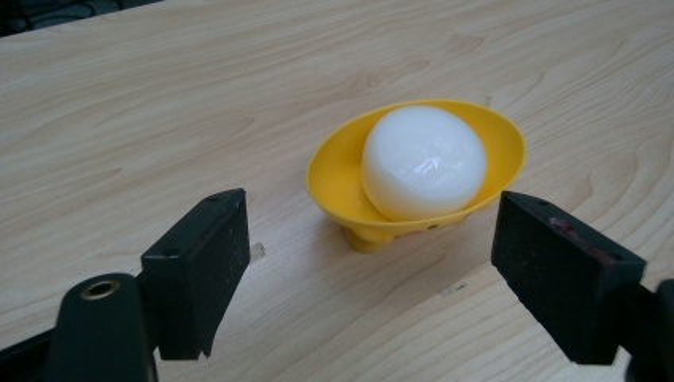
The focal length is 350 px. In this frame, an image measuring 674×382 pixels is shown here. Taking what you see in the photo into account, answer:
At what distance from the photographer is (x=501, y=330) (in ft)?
0.651

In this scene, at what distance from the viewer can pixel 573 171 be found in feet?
0.840

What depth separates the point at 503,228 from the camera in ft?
0.310

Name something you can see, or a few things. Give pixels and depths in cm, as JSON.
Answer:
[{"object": "bowl", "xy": [337, 171], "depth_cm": 20.3}]

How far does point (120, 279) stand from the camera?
0.066 m

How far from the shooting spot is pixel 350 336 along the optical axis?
192 mm

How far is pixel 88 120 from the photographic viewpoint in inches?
10.05

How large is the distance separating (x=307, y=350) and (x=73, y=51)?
308mm

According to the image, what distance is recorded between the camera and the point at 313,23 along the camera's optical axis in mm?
325

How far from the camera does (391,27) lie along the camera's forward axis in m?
0.328

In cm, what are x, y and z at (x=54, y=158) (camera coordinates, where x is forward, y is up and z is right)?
(23.8, 2.3, -19.6)

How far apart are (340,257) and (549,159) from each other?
177 mm

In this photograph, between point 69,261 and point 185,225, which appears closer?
point 185,225

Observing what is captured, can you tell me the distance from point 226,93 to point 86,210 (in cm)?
12.9

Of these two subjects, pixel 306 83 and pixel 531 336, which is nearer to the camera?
pixel 531 336

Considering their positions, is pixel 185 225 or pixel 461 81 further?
pixel 461 81

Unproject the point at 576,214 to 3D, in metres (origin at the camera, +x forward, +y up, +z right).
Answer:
(0.239, -0.016, 0.166)

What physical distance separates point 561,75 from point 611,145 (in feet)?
0.258
